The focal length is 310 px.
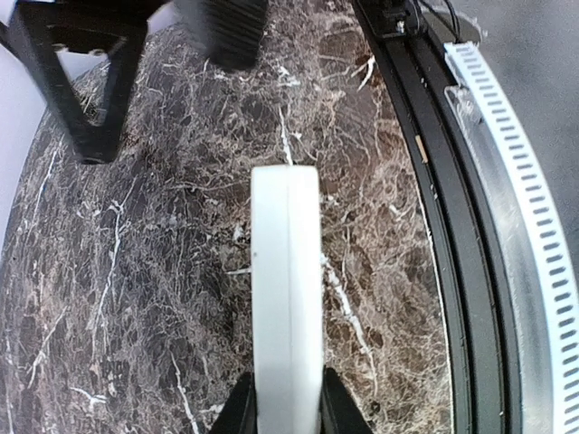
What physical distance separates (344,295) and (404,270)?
0.172ft

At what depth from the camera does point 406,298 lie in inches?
8.80

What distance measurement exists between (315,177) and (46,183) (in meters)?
0.56

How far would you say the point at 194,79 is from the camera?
39.5 cm

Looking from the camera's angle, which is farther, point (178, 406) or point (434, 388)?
point (178, 406)

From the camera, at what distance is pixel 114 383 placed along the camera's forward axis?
0.885 ft

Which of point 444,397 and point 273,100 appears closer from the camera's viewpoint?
point 444,397

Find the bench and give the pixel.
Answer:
(135, 271)

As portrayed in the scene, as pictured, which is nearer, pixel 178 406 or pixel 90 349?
pixel 178 406

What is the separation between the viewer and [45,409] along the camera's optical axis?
0.28 metres

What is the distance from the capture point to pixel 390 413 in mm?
195

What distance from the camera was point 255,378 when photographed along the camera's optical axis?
7.8 cm

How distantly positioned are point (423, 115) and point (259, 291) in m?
0.27

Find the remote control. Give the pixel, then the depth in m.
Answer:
(286, 289), 0.080 m

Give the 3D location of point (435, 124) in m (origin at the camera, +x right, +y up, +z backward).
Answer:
(0.149, 0.091, -0.266)

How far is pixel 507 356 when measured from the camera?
18.1cm

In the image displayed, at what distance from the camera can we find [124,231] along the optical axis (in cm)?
33.5

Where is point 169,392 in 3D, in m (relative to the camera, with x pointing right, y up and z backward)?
(-0.107, -0.166, -0.250)

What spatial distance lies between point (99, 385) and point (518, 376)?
16.17 inches
